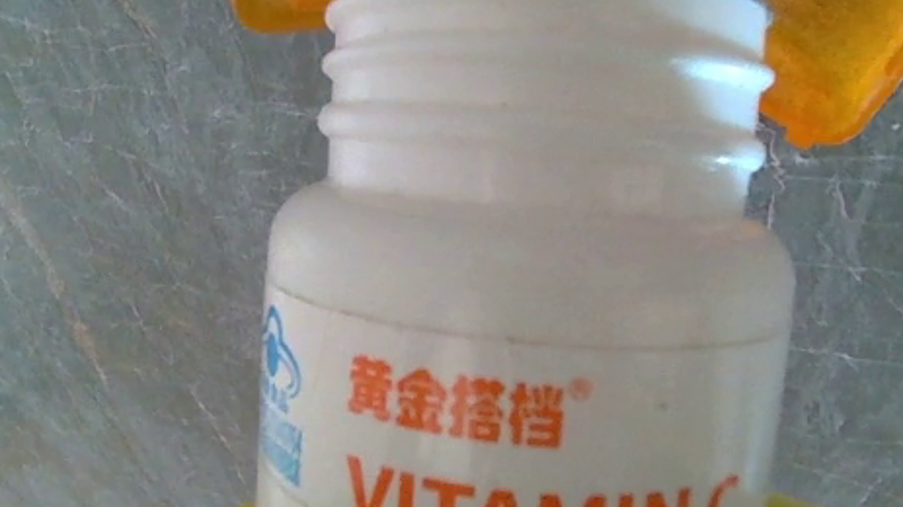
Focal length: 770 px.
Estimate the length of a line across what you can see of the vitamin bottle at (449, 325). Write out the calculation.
Physical size: about 4.1 cm
Opposite edges: (266, 319), (784, 337)
Apparent size = sqrt((784 - 266)^2 + (337 - 319)^2) = 518 px
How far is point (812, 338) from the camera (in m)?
0.134
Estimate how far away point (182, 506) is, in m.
0.320
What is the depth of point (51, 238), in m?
0.233
